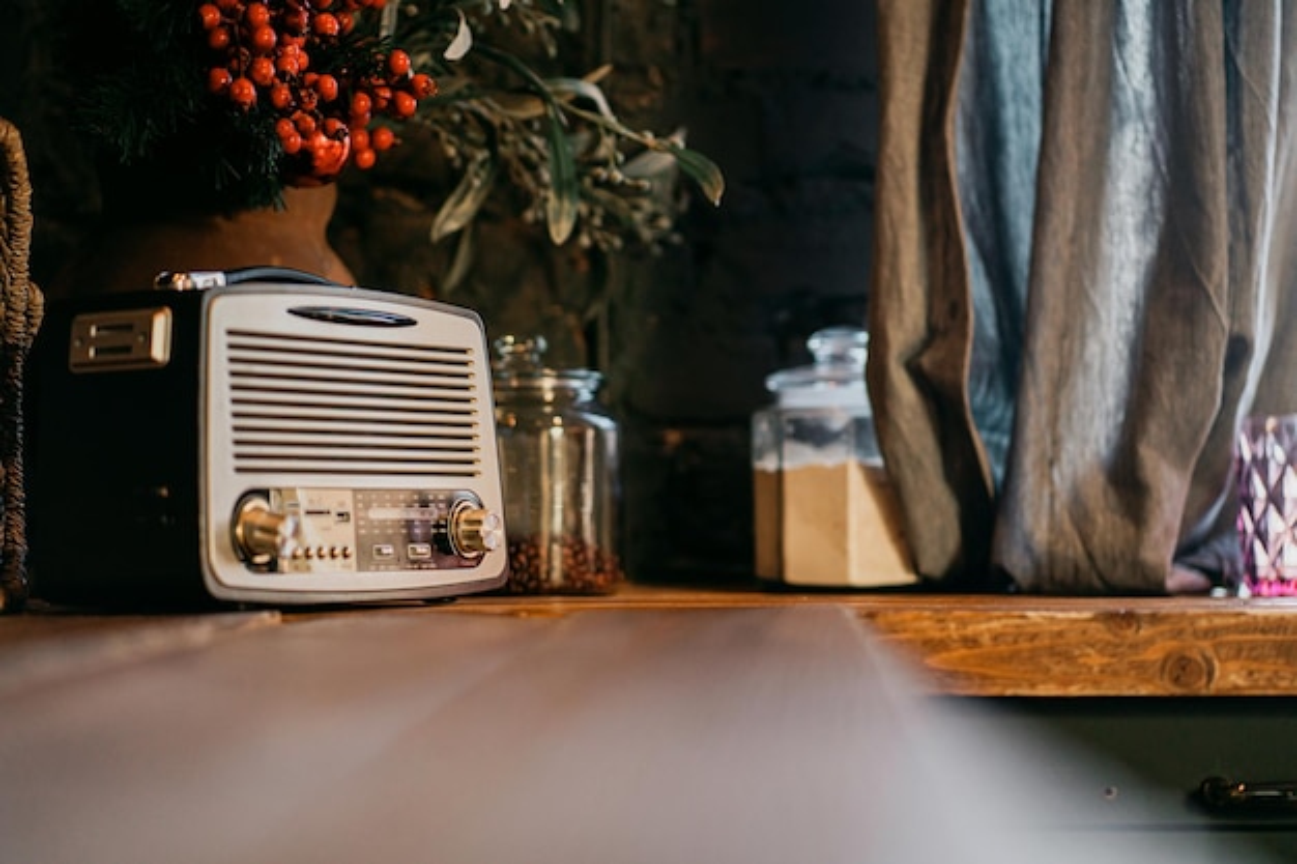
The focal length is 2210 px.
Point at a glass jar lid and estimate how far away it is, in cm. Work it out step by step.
Position in the image: (827, 371)
Edges: (780, 402), (867, 344)
Size in pixels = sqrt((867 - 780)**2 + (402 - 344)**2) = 105 px
Actual size ~ 7.8 cm
Distance from the camera = focal length * actual size / size in pixels = 2210 * 7.8 / 105 = 164.2 cm
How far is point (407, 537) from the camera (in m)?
1.33
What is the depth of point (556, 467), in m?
1.56
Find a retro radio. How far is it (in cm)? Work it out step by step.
Position in the image: (260, 446)
Edges: (27, 438), (496, 450)
Size in pixels = sqrt((496 - 27)**2 + (450 - 438)**2) = 469 px
Actual size ~ 27.4 cm
Distance from the camera = focal length * actual size / size in pixels = 2210 * 27.4 / 469 = 129.1 cm
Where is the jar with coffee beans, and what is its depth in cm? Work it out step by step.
Position in the image: (556, 473)
Edges: (533, 338), (574, 593)
Size in pixels = sqrt((574 - 533)**2 + (593 - 338)**2) = 258 px
Actual size ~ 18.4 cm
Distance from the camera = focal length * actual size / size in pixels = 2210 * 18.4 / 258 = 157.6 cm
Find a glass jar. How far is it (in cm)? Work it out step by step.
Position in the image: (825, 477)
Edges: (813, 334), (833, 587)
Size in pixels = sqrt((833 - 813)**2 + (587 - 334)**2) = 254 px
Actual size ~ 18.3 cm
Distance from the camera = focal length * actual size / size in pixels = 2210 * 18.3 / 254 = 159.2 cm
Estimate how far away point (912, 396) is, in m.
1.56
